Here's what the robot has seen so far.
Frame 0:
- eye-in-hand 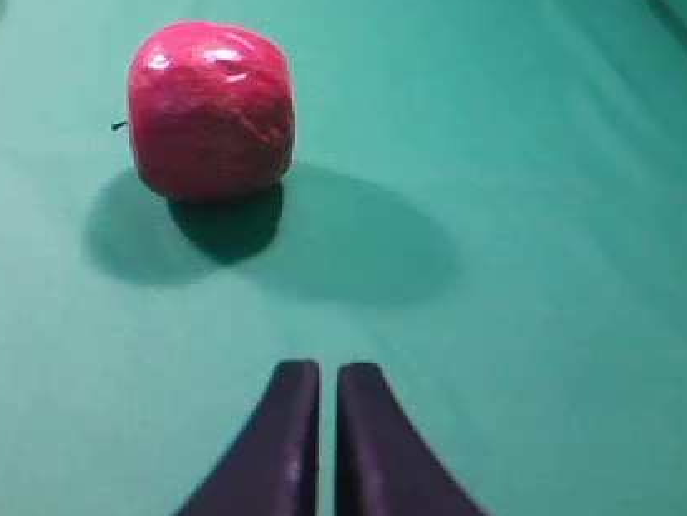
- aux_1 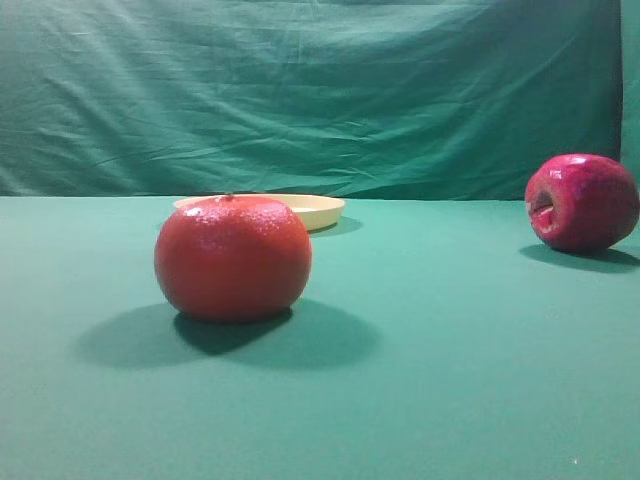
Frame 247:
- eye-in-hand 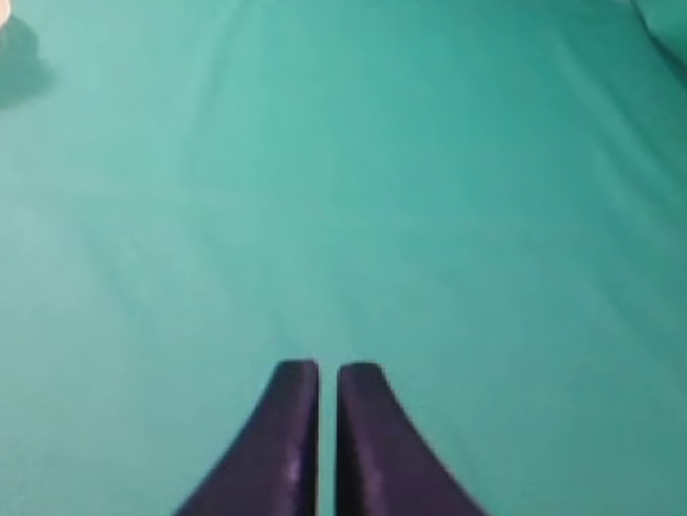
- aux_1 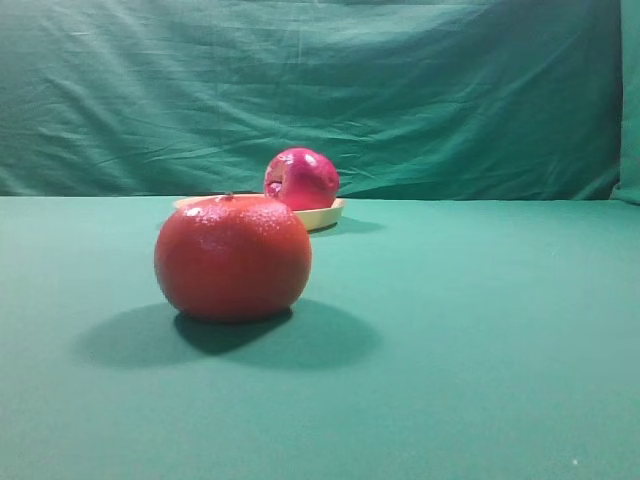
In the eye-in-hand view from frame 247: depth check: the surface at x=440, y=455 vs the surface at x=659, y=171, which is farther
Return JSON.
{"estimate": "surface at x=659, y=171"}
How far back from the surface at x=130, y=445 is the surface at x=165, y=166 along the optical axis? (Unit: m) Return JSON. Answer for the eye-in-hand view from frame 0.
{"estimate_m": 0.056}
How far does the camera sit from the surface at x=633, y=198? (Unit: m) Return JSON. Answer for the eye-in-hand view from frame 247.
{"estimate_m": 0.443}
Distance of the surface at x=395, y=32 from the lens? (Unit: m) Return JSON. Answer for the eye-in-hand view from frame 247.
{"estimate_m": 0.589}
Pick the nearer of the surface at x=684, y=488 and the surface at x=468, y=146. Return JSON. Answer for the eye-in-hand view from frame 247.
{"estimate": "surface at x=684, y=488"}
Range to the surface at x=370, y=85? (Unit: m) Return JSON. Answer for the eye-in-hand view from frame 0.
{"estimate_m": 0.462}
